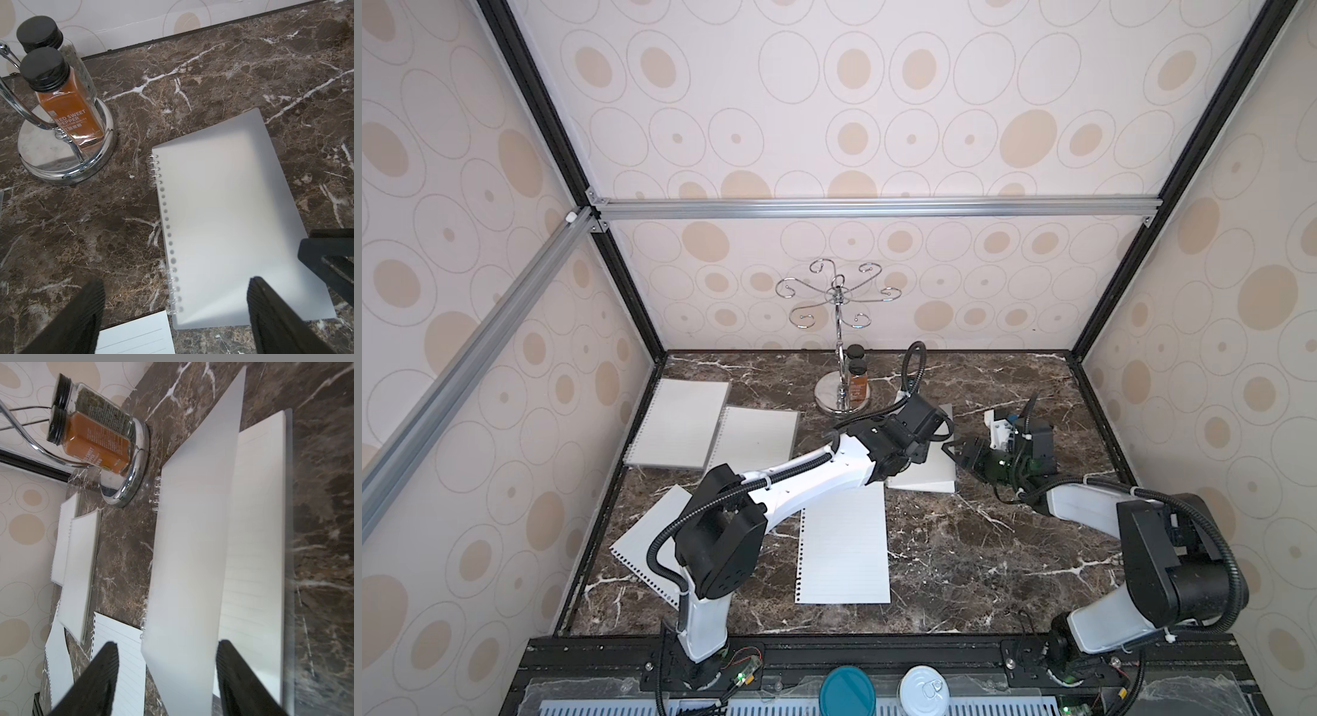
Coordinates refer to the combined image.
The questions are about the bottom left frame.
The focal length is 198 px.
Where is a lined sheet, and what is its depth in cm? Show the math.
Pixel: (252, 546)
Edges: (226, 556), (284, 557)
Span in pixels = √((284 - 226)² + (557 - 556)²) = 58 px
Actual span ≈ 4.4 cm
Depth = focal length · actual span / span in pixels = 198 · 4.4 / 58 = 15.0 cm
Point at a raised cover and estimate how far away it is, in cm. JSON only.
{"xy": [191, 560], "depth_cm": 20.1}
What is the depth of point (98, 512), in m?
0.433
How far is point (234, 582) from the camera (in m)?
0.164
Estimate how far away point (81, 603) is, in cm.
42.4
